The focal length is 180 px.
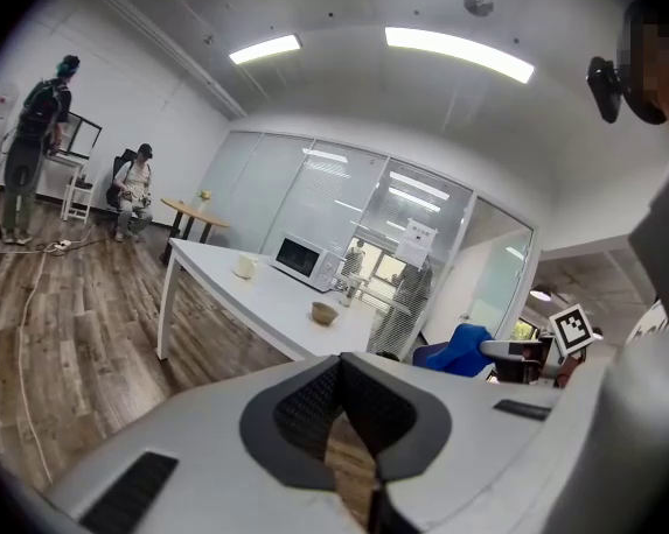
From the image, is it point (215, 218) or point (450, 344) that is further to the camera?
point (215, 218)

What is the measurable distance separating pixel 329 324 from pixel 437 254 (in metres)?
1.570

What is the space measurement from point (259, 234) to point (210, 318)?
4.110 feet

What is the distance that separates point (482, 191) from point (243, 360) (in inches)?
114.14

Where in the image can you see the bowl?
(323, 311)

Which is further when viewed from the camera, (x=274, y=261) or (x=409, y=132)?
(x=409, y=132)

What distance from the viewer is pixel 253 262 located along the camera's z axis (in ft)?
2.330

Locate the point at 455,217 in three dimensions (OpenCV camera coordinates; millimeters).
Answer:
(1336, -550, 1680)

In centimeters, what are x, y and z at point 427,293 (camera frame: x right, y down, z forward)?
(98.8, 27.8, 172.5)

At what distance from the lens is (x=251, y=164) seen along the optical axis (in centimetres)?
236.7

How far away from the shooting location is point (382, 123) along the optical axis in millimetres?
1891

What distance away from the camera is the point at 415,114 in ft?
5.811

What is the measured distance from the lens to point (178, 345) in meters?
0.916

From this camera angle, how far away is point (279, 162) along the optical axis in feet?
7.349

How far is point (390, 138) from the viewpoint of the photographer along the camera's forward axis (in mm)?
1866

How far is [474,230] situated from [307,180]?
211.1 centimetres

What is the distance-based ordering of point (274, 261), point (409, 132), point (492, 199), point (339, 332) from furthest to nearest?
1. point (409, 132)
2. point (492, 199)
3. point (274, 261)
4. point (339, 332)

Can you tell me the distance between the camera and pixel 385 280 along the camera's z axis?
1.834 m
